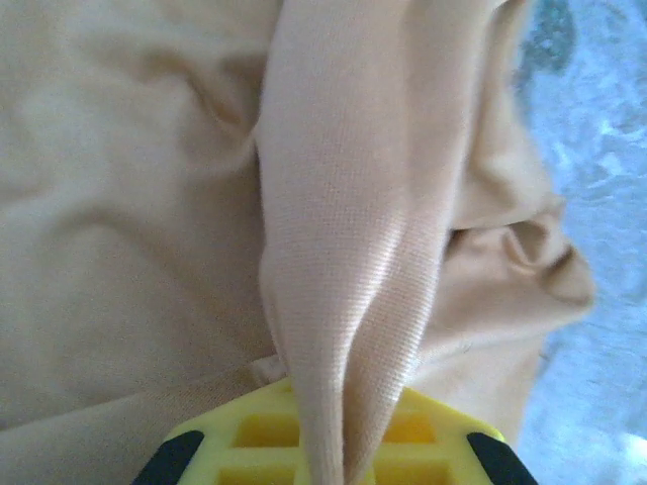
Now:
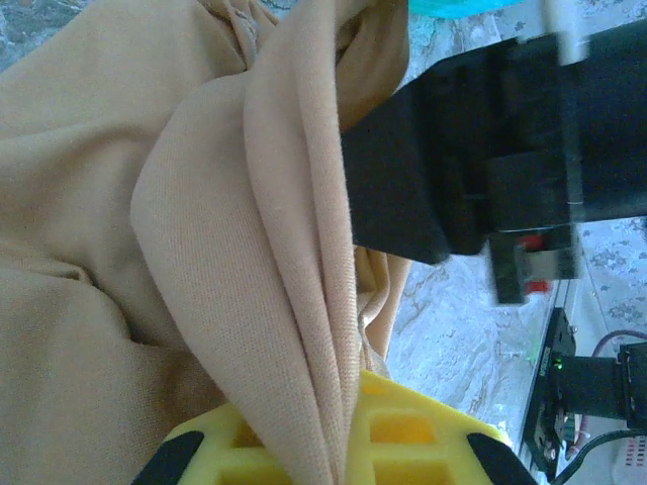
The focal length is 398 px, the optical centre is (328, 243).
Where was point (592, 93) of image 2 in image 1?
out of view
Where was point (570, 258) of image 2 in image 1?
moved
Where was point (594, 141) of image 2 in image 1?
out of view
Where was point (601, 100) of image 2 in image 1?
out of view
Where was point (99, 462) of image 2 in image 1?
out of view
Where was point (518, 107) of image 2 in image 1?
out of view
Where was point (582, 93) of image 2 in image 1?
out of view
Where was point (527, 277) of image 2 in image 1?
moved
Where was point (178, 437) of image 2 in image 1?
on the gripper
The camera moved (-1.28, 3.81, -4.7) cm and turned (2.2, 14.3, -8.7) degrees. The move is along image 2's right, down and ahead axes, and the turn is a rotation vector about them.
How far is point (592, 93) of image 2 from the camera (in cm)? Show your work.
In image 1: out of view, so can't triangulate
Depth: about 9.9 cm
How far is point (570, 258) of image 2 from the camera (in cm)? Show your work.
In image 1: it moved, so can't triangulate
Depth: about 10.0 cm
